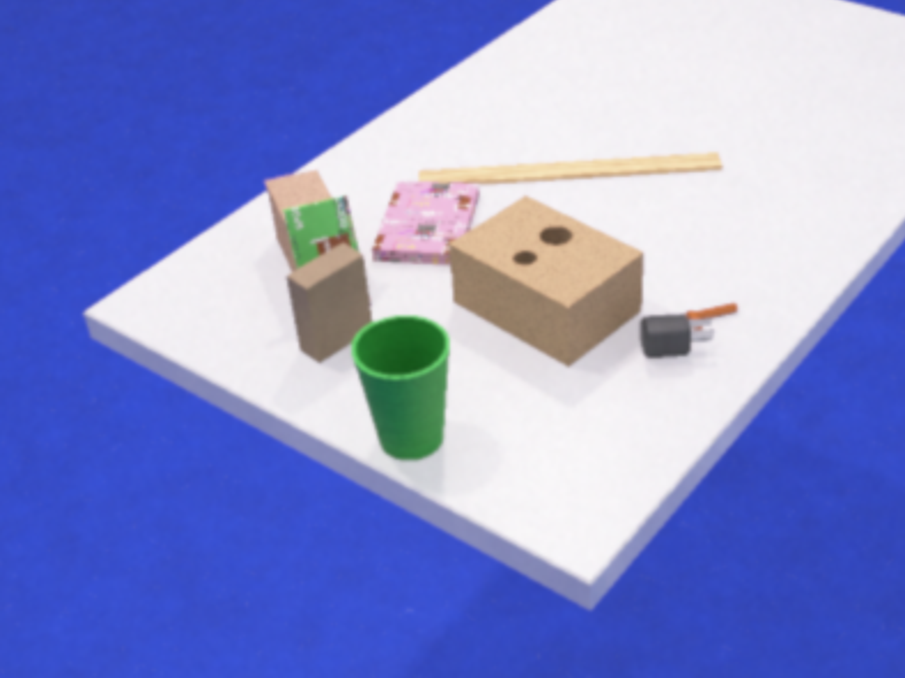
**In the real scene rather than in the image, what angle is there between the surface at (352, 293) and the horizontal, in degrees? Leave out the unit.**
90

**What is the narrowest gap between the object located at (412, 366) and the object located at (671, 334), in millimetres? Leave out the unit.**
164

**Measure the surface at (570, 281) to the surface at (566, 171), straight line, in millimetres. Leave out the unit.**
243

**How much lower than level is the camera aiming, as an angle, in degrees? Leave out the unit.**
40

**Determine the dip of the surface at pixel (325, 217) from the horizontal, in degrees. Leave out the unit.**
67

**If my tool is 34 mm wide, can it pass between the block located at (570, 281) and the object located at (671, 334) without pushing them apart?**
Nope

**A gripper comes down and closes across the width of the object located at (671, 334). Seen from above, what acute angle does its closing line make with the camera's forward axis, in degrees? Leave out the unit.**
2

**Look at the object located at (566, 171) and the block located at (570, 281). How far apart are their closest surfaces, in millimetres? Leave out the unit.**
108

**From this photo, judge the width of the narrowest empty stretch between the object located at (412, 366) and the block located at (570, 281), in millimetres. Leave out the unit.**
101

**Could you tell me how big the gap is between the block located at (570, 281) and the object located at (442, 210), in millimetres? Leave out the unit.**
30

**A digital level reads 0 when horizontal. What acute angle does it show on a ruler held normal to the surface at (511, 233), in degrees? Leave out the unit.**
90

